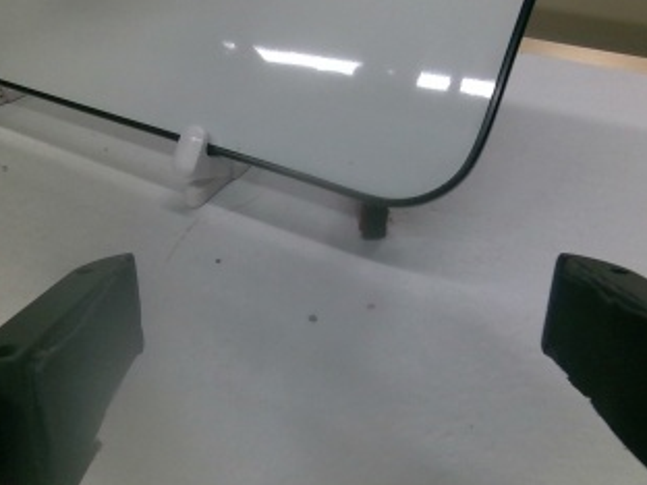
[INFO] distance camera to the spot at pixel (9, 110): 25 cm.
[INFO] distance camera to the spot at pixel (469, 73): 16 cm.
[INFO] distance camera to the spot at pixel (531, 255): 19 cm.
[INFO] distance camera to the spot at pixel (475, 351): 15 cm.
[INFO] distance camera to the spot at pixel (575, 212): 21 cm.
[INFO] distance camera to the spot at pixel (459, 430): 13 cm.
